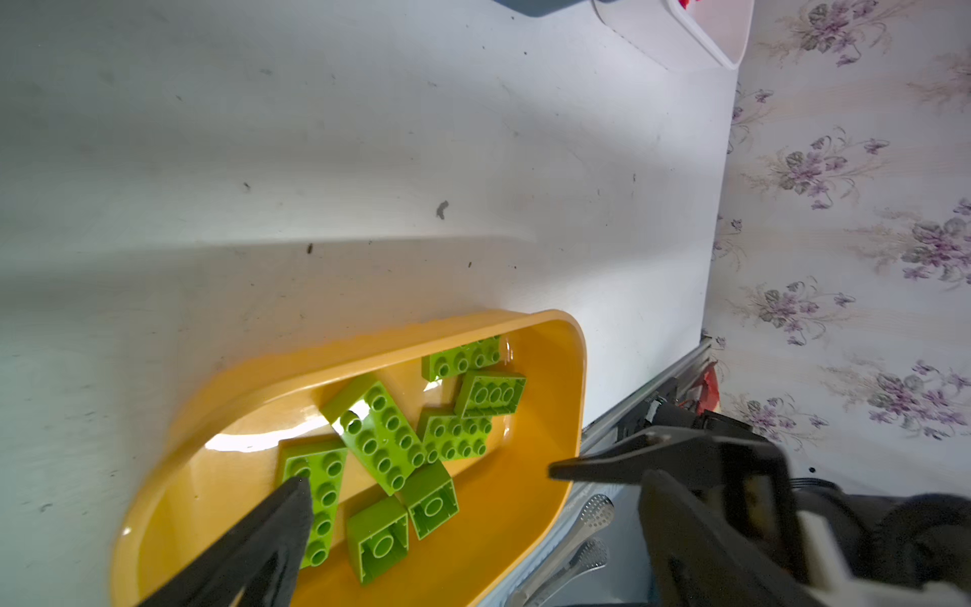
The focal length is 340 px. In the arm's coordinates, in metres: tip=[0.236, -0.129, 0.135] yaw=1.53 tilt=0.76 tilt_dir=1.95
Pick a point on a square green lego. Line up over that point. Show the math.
Square green lego: pixel (379, 525)
Where the gripper would land: (331, 362)
Offset right in the picture ≈ 0.015 m
Offset up in the picture ≈ -0.095 m
Picture right, in the arm's axes = (cos(yaw), sin(yaw)) = (cos(1.53), sin(1.53)) = (0.041, 0.999)
Picture up, in the arm's axes = (-sin(yaw), cos(yaw)) = (-0.999, 0.041)
Move = offset right × picture right + offset up × picture up = 0.015 × (0.041, 0.999) + (-0.095) × (-0.999, 0.041) = (0.096, 0.011) m
Goal = tip + move = (0.236, -0.129) + (0.096, 0.011) = (0.332, -0.118) m
Distance to move = √(0.096² + 0.011²) = 0.097 m
Already lined up (within 0.02 m)? 0.097 ≥ 0.02, so no
